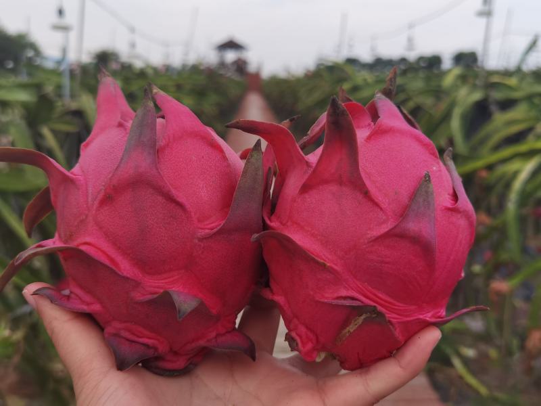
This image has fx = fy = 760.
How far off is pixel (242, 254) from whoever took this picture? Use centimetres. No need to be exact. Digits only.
34
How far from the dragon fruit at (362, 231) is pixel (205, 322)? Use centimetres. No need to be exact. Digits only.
8
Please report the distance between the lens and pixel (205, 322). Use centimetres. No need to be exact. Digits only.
35
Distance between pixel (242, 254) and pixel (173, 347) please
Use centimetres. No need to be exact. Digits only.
5
